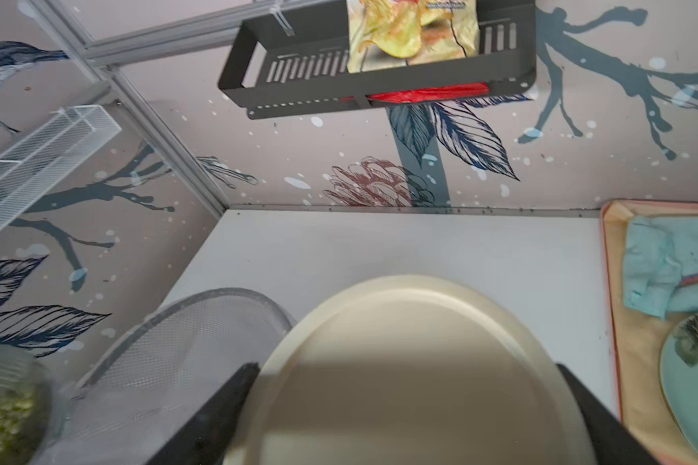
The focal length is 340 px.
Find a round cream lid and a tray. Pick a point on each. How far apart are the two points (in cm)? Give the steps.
Round cream lid: at (393, 353), depth ≈ 8.9 cm
Tray: at (305, 82), depth ≈ 40.5 cm
Gap across the image ≈ 19.0 cm
Depth gap = 40.5 - 8.9 = 31.6 cm
Straight-line distance = sqrt(gap across the image^2 + depth gap^2) = sqrt(19.0^2 + 31.6^2) = 36.9 cm
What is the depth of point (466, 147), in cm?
63.8
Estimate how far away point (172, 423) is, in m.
0.366
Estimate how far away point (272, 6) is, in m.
0.485
